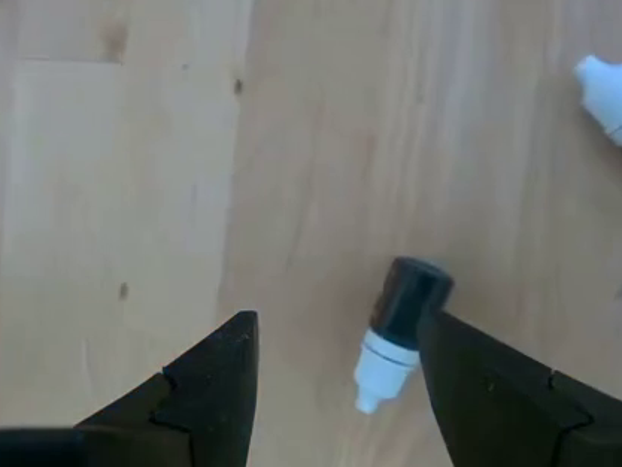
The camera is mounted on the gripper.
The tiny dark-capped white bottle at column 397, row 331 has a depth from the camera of 141 millimetres.
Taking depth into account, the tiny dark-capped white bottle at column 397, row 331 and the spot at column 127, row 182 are 108 millimetres apart.
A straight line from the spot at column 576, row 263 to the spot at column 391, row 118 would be 71 millimetres long.
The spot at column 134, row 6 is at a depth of 171 millimetres.
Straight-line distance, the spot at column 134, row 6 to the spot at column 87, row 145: 53 millimetres.
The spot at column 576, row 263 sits 146 millimetres from the camera.
